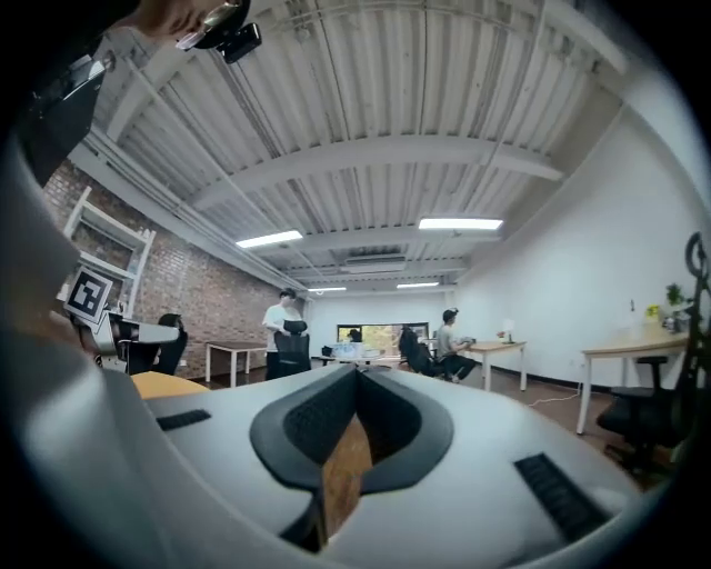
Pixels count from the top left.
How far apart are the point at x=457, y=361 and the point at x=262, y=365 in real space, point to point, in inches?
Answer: 173.0 in.
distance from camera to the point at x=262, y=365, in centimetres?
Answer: 380.5 cm.
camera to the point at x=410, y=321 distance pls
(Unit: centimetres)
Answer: 541.9 cm.
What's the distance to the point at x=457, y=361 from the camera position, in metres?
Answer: 2.274 m.
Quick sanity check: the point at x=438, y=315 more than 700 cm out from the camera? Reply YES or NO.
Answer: NO.
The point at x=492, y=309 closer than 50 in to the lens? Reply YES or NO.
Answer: NO.
